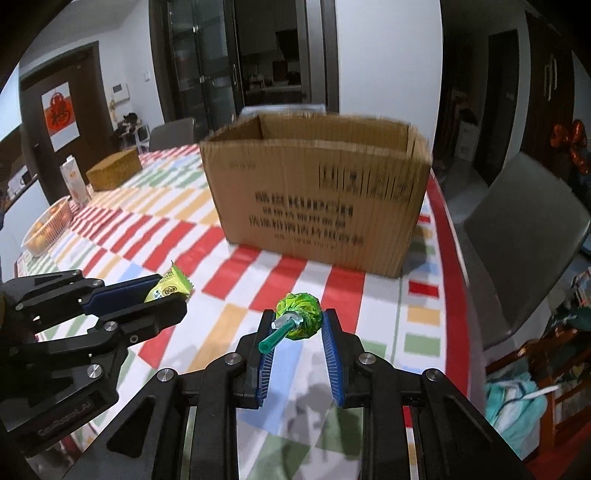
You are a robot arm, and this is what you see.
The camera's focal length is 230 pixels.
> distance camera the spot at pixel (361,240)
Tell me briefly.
The distance from the camera to the spot at pixel (361,240) is 22.5 centimeters.
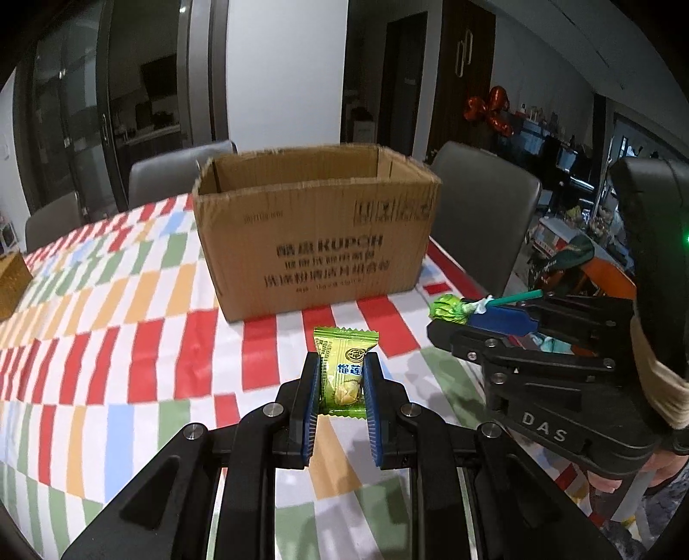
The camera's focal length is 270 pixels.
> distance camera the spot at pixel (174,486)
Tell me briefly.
The distance from the camera to the spot at pixel (174,486) is 4.1 centimeters.
